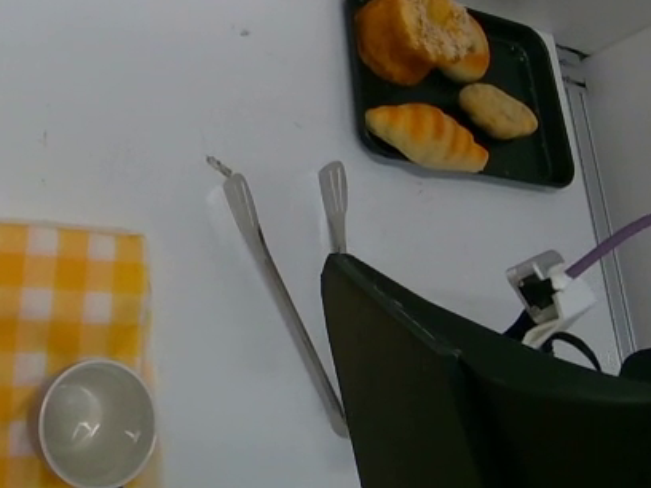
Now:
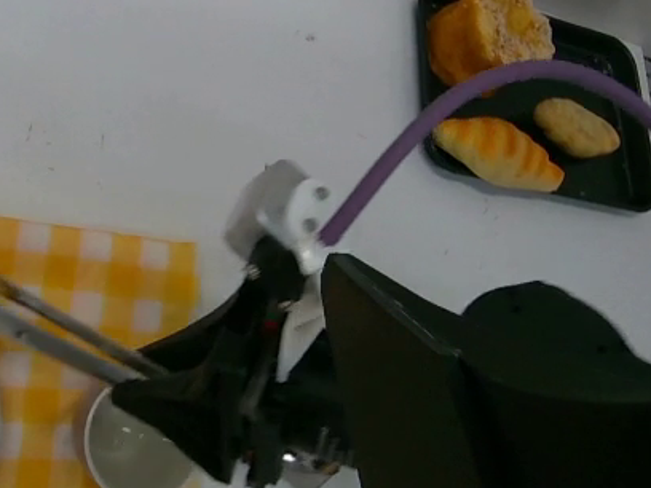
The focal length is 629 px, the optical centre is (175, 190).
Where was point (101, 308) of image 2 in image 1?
[51, 302]
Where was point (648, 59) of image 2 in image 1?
[559, 47]
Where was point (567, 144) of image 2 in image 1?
[490, 126]
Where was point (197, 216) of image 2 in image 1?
[142, 208]
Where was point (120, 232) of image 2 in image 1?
[66, 227]
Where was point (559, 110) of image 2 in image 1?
[481, 95]
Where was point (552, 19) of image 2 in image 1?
[469, 10]
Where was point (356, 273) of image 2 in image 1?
on the gripper
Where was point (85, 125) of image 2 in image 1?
[26, 123]
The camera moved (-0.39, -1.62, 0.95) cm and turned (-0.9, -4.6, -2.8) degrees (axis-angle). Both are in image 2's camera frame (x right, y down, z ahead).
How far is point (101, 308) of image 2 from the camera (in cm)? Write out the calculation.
Same point in image 1: (51, 302)
Lens distortion: small
With the camera's turn undone = (51, 302) rotated by (0.9, 4.6, 2.8) degrees = (98, 286)
Shift in y = 286 - 308 = -22 px
Pixels from centre = 286 - 190 = 96 px
Depth = (focal length * move down - pixels from centre * move ahead) / shift = (629 * (-1.62) - 96 * 0.95) / (-22) = (-1018.98 - 91.2) / (-22) = -1110.18 / (-22) = 50.5 cm
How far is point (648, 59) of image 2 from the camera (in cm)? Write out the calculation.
Same point in image 1: (559, 47)
Lens distortion: too large to triangulate
Depth by eye ~ 89.0 cm
